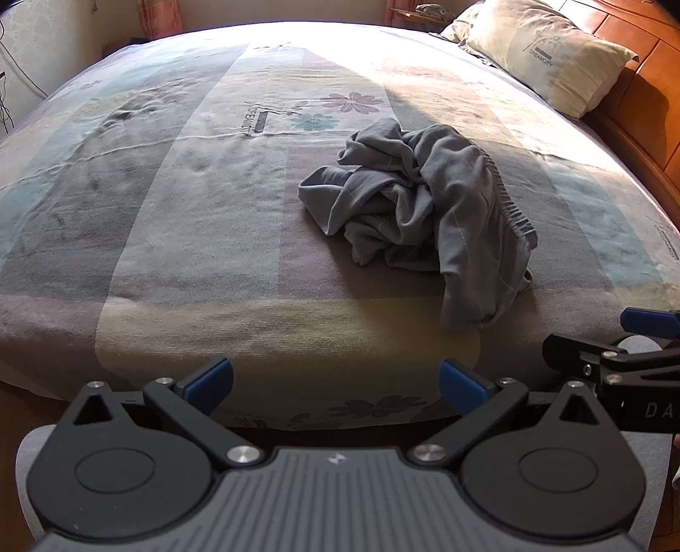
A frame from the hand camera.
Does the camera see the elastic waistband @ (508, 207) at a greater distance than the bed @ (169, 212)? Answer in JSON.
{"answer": false}
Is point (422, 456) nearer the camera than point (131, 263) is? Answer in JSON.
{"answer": true}
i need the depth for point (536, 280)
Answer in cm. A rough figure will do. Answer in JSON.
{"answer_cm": 28}
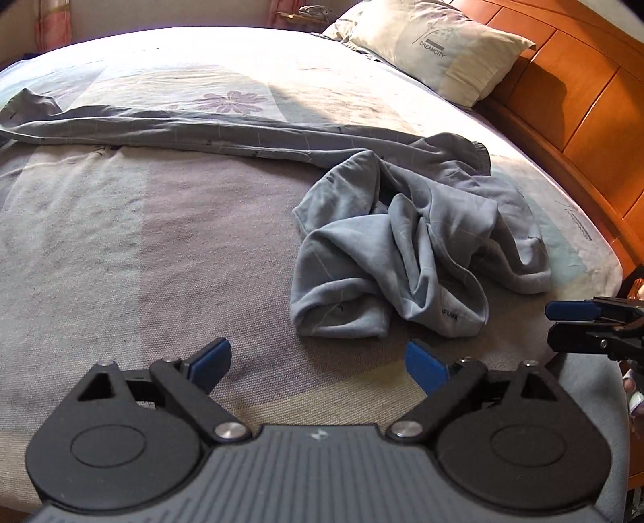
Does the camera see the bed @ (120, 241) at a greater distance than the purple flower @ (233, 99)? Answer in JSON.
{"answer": false}
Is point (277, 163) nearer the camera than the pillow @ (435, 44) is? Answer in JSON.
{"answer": true}
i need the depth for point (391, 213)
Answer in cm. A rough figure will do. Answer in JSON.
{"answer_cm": 22}
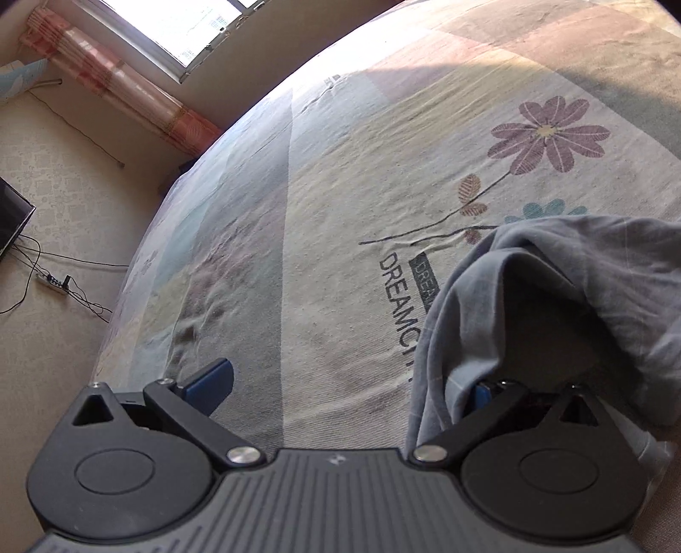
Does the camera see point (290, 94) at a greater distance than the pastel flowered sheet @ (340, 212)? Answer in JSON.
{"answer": true}
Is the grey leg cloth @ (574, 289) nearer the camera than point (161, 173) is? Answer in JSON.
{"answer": true}
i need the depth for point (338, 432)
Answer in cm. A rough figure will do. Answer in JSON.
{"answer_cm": 18}
